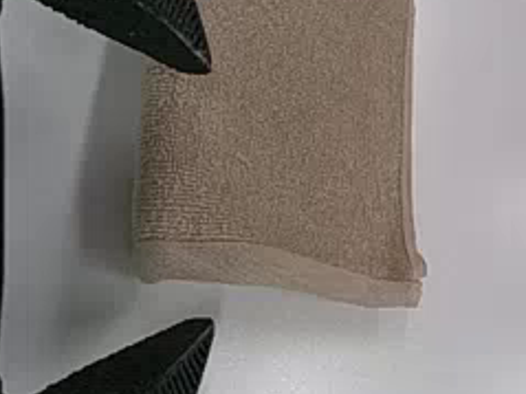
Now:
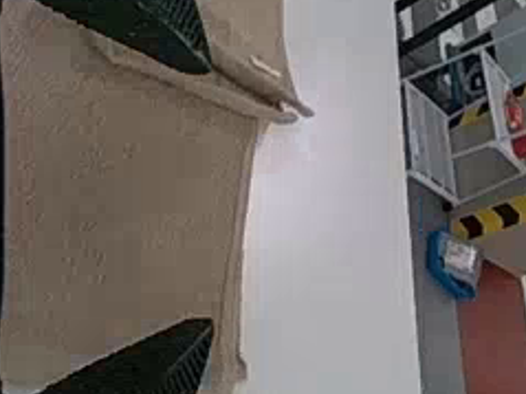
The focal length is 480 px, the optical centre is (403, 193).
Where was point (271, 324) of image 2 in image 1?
[423, 107]
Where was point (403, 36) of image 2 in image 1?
out of view
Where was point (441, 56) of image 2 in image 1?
out of view
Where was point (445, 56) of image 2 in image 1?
out of view
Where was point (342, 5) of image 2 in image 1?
out of view
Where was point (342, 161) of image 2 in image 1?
out of view
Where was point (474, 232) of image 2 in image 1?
out of view
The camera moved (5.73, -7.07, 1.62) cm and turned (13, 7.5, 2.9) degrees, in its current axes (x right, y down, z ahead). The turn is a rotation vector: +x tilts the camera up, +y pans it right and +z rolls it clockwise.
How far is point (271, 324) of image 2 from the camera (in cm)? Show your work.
Same point in image 1: (423, 107)
Lens distortion: small
Corrected for the turn = (423, 107) rotated by (-13, -7.5, -2.9) degrees = (358, 218)
Disparity in y = 218 − 324 = -106 px
Pixels from centre = 218 − 193 = 25 px
Depth = (focal length × move down − pixels from centre × move ahead) ÷ disparity = (480 × (-7.07) − 25 × 1.62) ÷ (-106) = (-3393.6 − 40.5) ÷ (-106) = -3434.1 ÷ (-106) = 32.4 cm
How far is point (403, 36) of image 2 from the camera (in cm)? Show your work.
Same point in image 1: out of view, so can't triangulate
Estimated depth ≈ 269.9 cm
